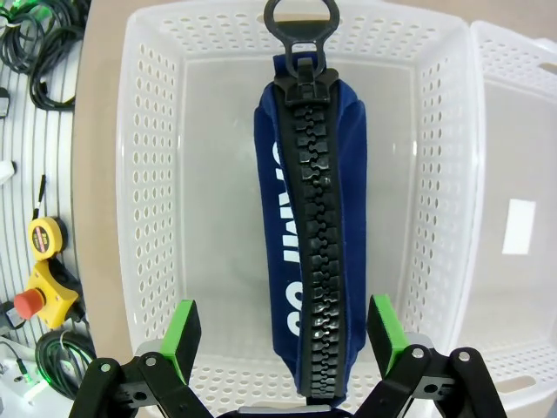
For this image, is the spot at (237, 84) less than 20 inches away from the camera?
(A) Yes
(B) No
A

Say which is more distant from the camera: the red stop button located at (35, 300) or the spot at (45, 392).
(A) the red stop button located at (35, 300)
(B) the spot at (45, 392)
B

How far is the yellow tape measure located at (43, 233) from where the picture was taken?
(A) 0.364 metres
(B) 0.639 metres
A

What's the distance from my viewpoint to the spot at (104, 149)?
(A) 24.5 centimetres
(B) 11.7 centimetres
A

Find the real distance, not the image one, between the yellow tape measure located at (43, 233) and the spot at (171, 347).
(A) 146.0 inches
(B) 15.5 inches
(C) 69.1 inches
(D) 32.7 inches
B

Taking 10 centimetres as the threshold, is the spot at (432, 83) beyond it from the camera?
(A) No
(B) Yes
B

